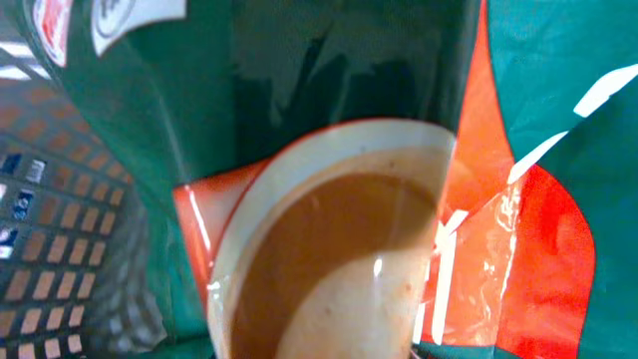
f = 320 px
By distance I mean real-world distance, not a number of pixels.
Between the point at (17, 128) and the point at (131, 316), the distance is 22 centimetres.
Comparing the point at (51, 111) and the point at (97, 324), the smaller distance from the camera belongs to the point at (51, 111).
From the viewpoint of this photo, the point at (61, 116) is 29 centimetres away.
